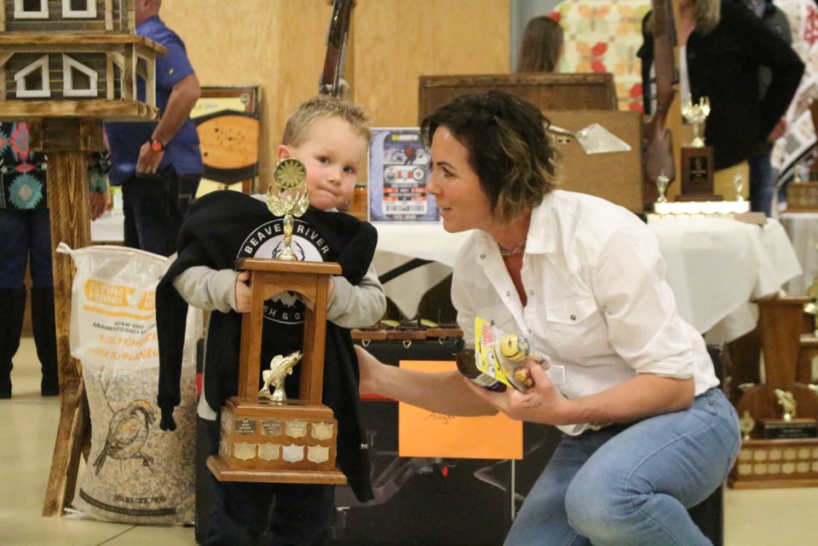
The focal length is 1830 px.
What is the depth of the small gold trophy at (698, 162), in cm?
563.5
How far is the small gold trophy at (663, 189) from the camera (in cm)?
536.3
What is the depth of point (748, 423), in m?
5.67
